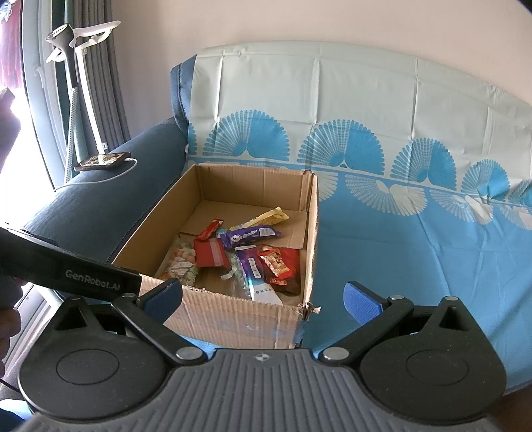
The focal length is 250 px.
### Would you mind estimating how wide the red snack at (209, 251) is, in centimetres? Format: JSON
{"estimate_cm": 5.4}

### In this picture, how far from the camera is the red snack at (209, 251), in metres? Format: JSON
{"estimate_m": 0.442}

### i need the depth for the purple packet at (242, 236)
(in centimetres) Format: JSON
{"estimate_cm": 47.8}

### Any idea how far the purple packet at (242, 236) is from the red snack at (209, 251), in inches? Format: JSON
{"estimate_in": 2.9}

